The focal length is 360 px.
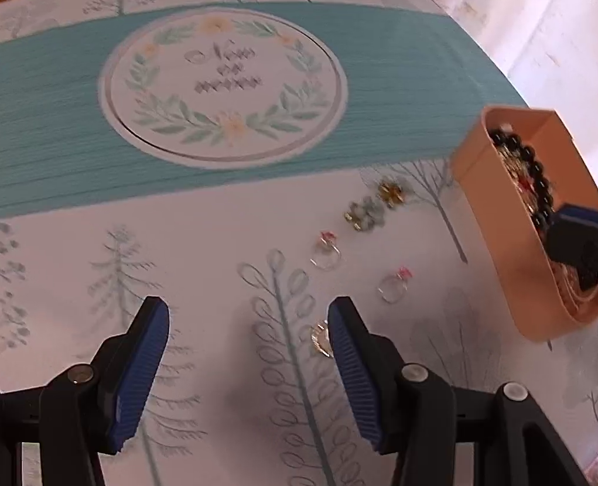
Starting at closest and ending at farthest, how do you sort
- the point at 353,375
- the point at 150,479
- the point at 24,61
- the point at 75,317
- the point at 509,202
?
the point at 353,375, the point at 150,479, the point at 75,317, the point at 509,202, the point at 24,61

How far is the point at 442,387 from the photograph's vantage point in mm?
77

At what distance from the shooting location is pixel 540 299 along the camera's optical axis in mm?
195

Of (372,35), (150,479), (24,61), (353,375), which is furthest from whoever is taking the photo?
(372,35)

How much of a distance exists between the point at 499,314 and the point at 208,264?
0.648ft

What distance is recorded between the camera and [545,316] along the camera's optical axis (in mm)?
193

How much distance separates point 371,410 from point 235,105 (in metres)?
0.231

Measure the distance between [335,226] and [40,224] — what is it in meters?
0.187

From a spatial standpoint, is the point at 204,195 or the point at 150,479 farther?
the point at 204,195

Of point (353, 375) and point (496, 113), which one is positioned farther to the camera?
point (496, 113)

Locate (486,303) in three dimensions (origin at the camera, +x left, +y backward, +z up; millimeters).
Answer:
(-130, -222, -43)

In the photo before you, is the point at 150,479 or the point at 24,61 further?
the point at 24,61

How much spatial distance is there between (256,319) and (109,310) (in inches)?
3.18

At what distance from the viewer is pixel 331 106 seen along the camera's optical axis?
0.878 ft

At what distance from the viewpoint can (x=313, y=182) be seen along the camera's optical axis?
234 millimetres

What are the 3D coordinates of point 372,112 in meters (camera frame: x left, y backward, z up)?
(-0.062, -0.275, 0.104)

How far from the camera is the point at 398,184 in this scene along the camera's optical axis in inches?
9.67

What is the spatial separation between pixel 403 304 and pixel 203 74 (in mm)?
226

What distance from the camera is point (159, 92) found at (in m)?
0.243

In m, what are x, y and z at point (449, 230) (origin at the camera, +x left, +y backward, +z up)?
(-0.107, -0.240, 0.007)

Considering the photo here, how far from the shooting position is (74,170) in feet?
0.666

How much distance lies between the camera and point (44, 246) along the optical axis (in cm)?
17.8

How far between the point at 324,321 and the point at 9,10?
0.495 metres
